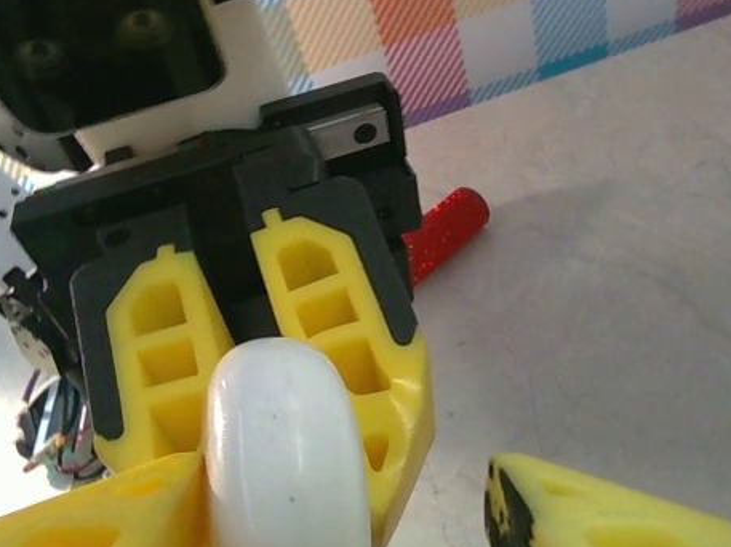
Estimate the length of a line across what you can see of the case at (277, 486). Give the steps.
True span: about 2.0 cm
Endpoints: (207, 490), (367, 482)
Span in pixels = sqrt((367 - 207)^2 + (490 - 482)^2) = 160 px
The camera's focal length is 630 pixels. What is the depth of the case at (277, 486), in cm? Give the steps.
Distance = focal length * true span / span in pixels = 630 * 2.0 / 160 = 7.9 cm
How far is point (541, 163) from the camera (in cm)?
58.6
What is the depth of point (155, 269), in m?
0.127
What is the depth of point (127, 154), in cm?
15.2
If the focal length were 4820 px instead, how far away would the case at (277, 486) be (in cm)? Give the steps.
Distance = focal length * true span / span in pixels = 4820 * 2.0 / 160 = 60.2 cm
